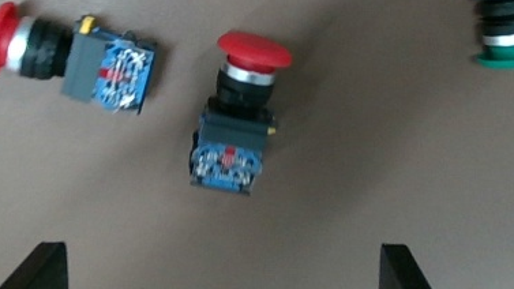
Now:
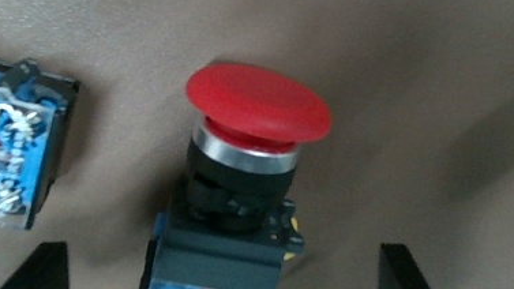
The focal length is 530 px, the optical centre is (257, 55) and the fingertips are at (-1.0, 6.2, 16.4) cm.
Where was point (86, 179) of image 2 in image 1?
[160, 97]
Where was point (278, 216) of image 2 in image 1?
[265, 114]
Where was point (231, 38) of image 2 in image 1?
[238, 20]
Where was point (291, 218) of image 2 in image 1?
[272, 116]
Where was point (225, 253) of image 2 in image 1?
[237, 127]
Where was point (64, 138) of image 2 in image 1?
[152, 71]
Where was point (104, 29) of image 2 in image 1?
[170, 14]
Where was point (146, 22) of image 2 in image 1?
[193, 11]
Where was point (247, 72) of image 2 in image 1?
[248, 35]
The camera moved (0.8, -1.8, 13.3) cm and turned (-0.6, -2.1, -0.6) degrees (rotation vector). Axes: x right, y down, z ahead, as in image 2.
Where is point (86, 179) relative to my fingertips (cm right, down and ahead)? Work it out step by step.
In image 1: (160, 97)
Lens distortion: small
Without the rotation = (160, 97) rotated by (0.6, 2.1, 0.6) degrees = (180, 90)
Parallax in x = 180 - 86 = 94 px
Pixels from centre = 180 - 257 = -77 px
Depth = (focal length * move right - pixels from centre * move ahead) / parallax = (530 * 0.8 - (-77) * 13.3) / 94 = (424 - (-1024.1)) / 94 = 1448.1 / 94 = 15.4 cm
Right of the camera = (x - centre x) * depth / focal length = (86 - 257) * 15.4 / 530 = -5.0 cm
Down from the camera = (y - centre y) * depth / focal length = (179 - 55) * 15.4 / 530 = 3.6 cm
From the fingertips = (right, down, depth) - fingertips = (-5.0, 3.6, 15.4) - (-1.0, 6.2, 16.4) = (-4.0, -2.6, -1.0) cm
Is that point where the fingertips would close? no
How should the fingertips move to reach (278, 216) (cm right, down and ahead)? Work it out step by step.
In image 1: (265, 114)
Lens distortion: small
Without the rotation = (265, 114) rotated by (0.6, 2.1, 0.6) degrees = (284, 109)
Parallax in y = 109 - 216 = -107 px
Pixels from centre = 109 - 55 = 54 px
Depth = (focal length * move down - pixels from centre * move ahead) / parallax = (530 * (-1.8) - 54 * 13.3) / (-107) = (-954 - 718.2) / (-107) = -1672.2 / (-107) = 15.6 cm
Right of the camera = (x - centre x) * depth / focal length = (278 - 257) * 15.6 / 530 = 0.6 cm
Down from the camera = (y - centre y) * depth / focal length = (216 - 55) * 15.6 / 530 = 4.7 cm
From the fingertips = (right, down, depth) - fingertips = (0.6, 4.7, 15.6) - (-1.0, 6.2, 16.4) = (1.6, -1.5, -0.8) cm
Is that point where the fingertips would close? maybe
